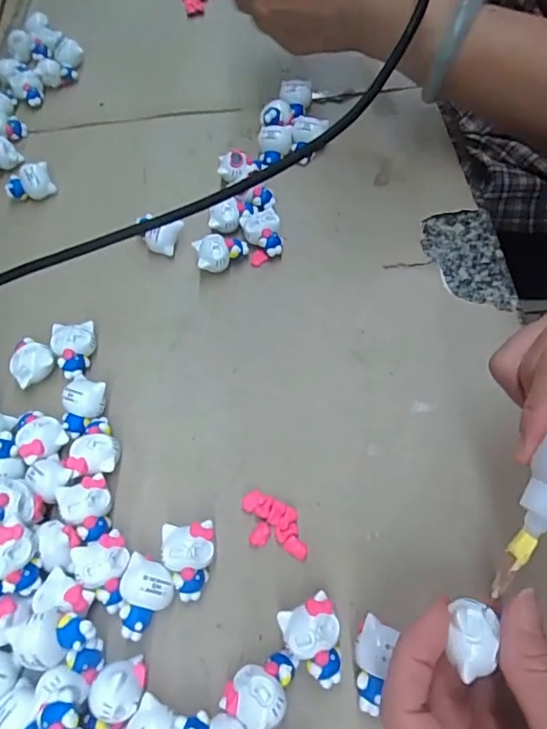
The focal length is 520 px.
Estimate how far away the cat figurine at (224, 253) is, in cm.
34.8
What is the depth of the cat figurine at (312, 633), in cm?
23.4
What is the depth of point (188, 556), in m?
0.244
